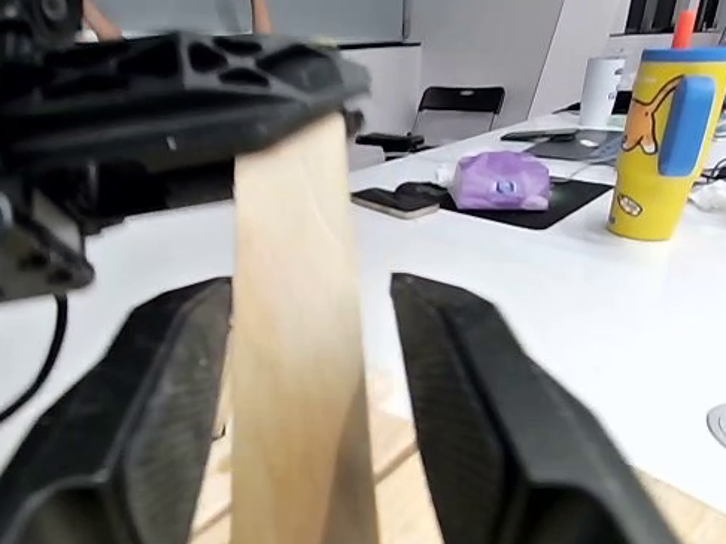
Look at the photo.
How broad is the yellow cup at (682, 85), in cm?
My estimate is 8.5 cm.
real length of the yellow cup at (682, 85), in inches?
Roughly 7.8 in.
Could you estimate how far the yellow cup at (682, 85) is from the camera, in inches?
Around 17.1 in.
